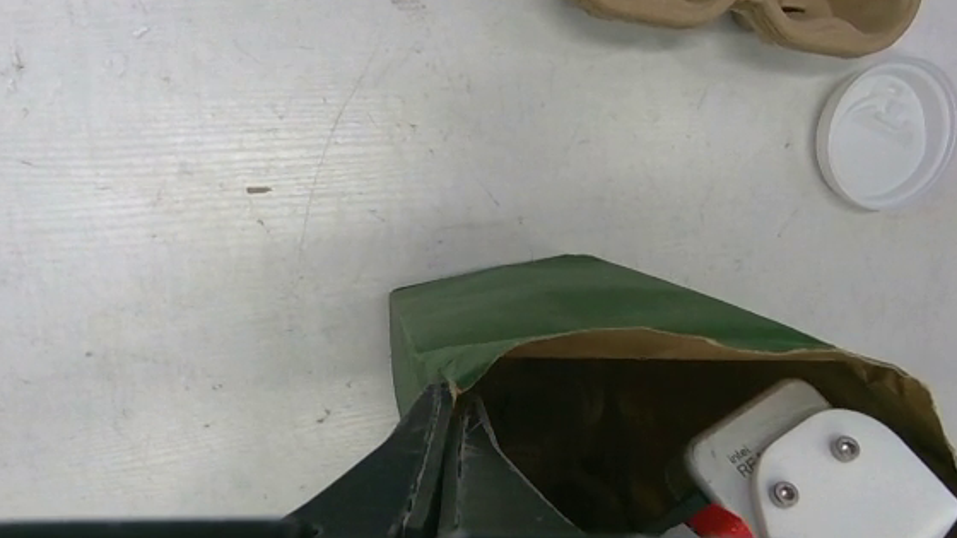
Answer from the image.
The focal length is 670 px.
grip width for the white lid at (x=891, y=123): 9.7 cm
